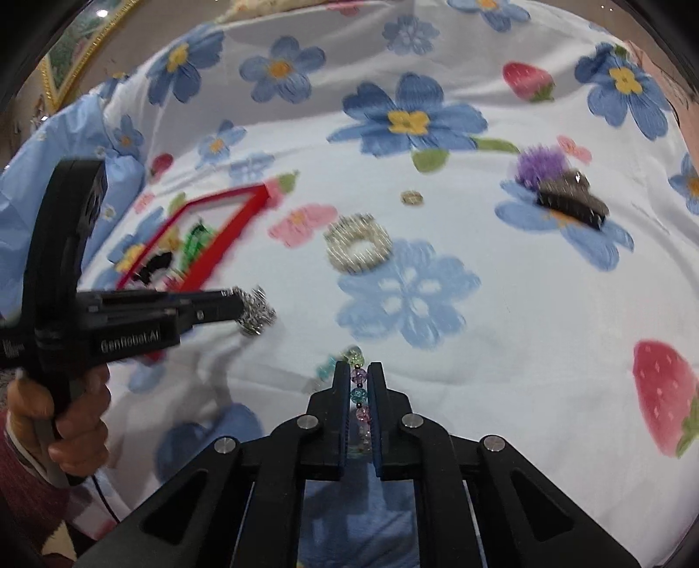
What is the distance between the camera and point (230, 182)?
460 millimetres

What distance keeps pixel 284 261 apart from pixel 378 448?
0.23 meters

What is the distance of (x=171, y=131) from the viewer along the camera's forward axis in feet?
1.57

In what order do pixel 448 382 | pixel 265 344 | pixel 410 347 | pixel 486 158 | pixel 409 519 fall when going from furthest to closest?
pixel 486 158
pixel 265 344
pixel 410 347
pixel 448 382
pixel 409 519

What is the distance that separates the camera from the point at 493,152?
0.32 meters

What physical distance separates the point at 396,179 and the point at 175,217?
1.321 ft

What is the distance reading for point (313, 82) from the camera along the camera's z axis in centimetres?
40.5

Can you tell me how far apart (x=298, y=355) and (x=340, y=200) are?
20.0 centimetres

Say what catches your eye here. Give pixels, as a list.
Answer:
- pastel bead bracelet [361, 396]

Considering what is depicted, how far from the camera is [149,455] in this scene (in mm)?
140

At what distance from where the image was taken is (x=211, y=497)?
44mm

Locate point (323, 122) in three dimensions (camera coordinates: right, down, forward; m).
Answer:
(-0.065, -0.354, 0.449)

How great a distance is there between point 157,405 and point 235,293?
0.13m

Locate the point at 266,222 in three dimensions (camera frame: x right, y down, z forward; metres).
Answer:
(-0.116, -0.100, 0.327)

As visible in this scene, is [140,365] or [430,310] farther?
[140,365]

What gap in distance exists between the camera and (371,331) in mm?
187

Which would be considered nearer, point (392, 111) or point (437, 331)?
point (437, 331)

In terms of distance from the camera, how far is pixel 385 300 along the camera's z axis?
0.20m
